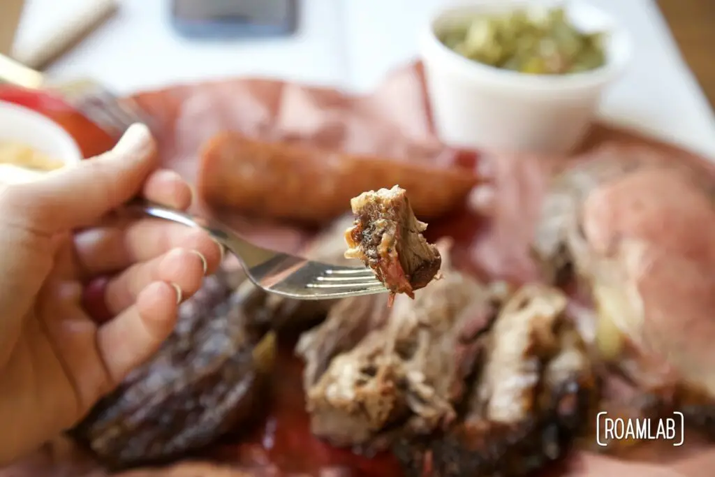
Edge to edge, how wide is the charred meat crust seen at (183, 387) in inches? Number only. 1.9
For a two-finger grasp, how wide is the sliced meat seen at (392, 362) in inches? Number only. 2.9
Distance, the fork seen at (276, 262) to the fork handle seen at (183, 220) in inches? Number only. 1.9
